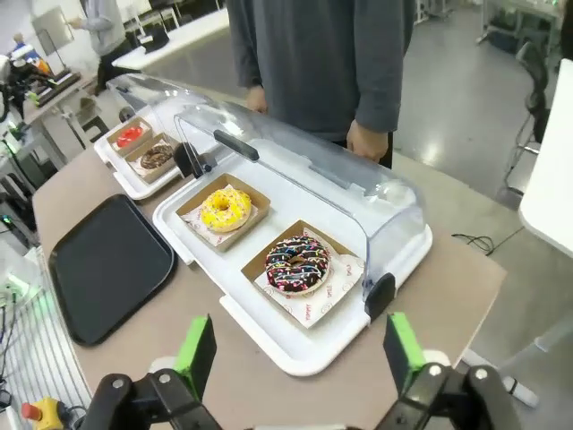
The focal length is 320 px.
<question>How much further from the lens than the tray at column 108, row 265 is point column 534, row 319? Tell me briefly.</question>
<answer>Roughly 46.2 cm.</answer>
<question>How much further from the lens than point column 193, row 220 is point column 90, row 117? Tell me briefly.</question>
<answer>Roughly 152.7 cm.</answer>
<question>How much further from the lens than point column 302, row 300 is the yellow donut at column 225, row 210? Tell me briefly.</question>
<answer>Roughly 11.8 cm.</answer>
